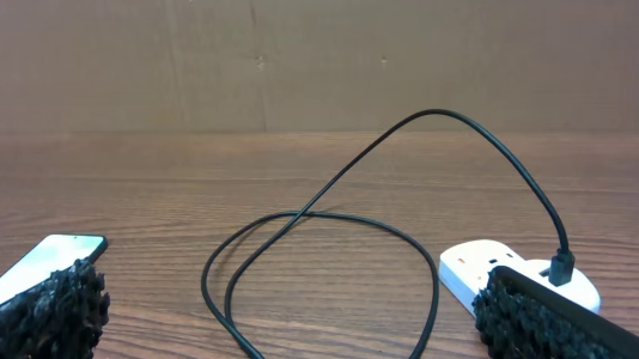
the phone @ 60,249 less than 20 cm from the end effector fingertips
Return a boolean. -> false
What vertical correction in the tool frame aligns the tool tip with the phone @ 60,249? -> down 19.7 cm
